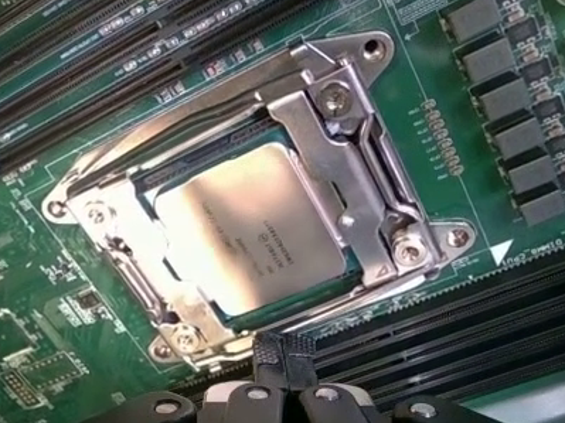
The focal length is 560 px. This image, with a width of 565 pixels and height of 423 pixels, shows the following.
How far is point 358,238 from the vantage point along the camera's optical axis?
0.480ft

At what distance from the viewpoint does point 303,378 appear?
0.13m

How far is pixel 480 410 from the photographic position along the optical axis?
0.18 m

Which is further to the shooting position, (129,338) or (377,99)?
(129,338)

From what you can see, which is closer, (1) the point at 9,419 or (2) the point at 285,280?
(2) the point at 285,280

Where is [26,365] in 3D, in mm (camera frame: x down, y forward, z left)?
(52, 181, 85)

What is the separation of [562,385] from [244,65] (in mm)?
137

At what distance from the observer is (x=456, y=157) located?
144 mm

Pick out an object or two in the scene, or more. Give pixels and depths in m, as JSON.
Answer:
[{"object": "cpu", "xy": [258, 248], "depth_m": 0.148}]

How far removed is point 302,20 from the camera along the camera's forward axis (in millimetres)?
128

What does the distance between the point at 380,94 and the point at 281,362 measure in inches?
2.70

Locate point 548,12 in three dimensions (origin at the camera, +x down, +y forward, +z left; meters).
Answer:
(-0.045, 0.128, -0.060)

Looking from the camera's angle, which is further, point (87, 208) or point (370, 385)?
point (370, 385)

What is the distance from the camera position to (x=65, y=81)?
0.13 metres

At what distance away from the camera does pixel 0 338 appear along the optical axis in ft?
0.58

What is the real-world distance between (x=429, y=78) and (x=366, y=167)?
1.02 inches

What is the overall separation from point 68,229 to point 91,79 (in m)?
0.05

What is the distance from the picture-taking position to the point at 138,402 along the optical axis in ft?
0.34
